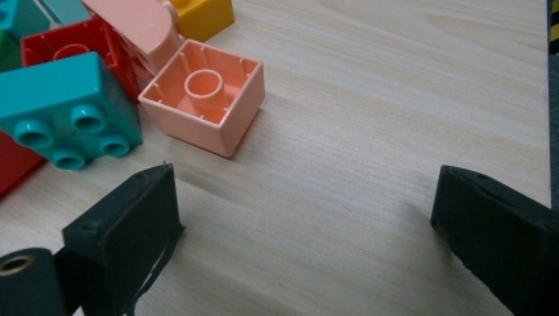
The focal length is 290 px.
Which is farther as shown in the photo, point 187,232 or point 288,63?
point 288,63

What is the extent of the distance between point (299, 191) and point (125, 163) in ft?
0.222

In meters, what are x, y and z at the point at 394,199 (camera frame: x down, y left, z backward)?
(0.015, -0.042, -0.103)

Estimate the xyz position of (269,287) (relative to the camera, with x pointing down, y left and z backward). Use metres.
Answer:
(0.041, 0.003, -0.089)

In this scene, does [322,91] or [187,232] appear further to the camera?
[322,91]

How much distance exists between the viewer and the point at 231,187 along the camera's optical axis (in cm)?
10.5

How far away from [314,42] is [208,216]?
0.097 meters

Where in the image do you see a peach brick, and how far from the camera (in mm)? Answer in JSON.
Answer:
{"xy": [203, 95], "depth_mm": 106}

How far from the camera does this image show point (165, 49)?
100 mm

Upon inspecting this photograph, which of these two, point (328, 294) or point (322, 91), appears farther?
point (322, 91)

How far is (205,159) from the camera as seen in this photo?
111 millimetres

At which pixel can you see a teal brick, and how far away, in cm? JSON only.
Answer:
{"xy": [70, 109], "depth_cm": 8.7}

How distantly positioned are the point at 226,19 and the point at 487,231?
13.7 centimetres

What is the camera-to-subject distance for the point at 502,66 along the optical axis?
133 millimetres

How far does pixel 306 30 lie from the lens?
14.5 cm

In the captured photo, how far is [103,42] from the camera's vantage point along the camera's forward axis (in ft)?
0.383

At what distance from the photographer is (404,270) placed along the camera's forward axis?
9.1 centimetres

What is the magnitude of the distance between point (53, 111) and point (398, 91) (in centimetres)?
12.8

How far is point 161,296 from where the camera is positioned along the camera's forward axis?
0.088m
